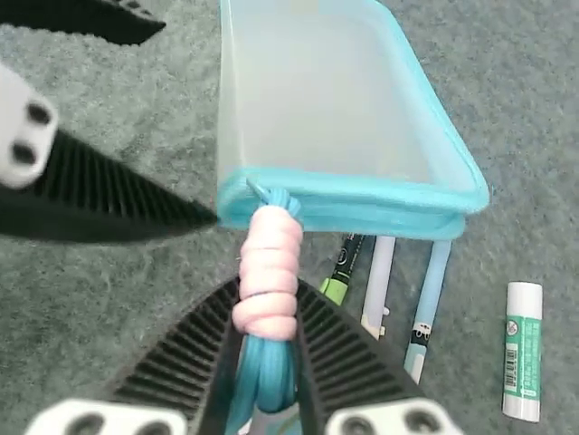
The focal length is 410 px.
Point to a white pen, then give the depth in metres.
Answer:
(379,282), 0.253 metres

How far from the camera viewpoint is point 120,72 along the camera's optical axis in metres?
0.27

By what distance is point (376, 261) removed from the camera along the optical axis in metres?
0.26

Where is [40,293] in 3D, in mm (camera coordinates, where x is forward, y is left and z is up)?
(228, 144, -42)

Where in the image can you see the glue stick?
(522, 348)

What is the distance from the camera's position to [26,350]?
0.22 meters

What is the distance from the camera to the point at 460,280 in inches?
10.76

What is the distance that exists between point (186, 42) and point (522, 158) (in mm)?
257

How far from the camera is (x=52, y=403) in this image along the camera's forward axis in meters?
0.22

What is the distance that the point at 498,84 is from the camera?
322 mm

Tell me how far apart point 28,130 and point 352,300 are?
0.21m

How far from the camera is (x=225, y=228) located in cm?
25.4

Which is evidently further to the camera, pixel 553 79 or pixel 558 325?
pixel 553 79

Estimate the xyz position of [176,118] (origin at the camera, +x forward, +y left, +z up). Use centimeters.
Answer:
(26.7, 7.9, 6.5)

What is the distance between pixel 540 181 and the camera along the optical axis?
305 mm

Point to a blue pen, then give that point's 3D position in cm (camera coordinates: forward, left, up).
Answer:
(430, 304), at (25.6, -8.3, -5.4)

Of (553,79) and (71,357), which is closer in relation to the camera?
(71,357)

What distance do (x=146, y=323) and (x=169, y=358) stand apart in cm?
15.6

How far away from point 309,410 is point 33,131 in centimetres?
8.3

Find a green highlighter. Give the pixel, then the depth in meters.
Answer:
[339,266], 0.257 meters

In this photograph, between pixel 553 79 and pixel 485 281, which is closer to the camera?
pixel 485 281
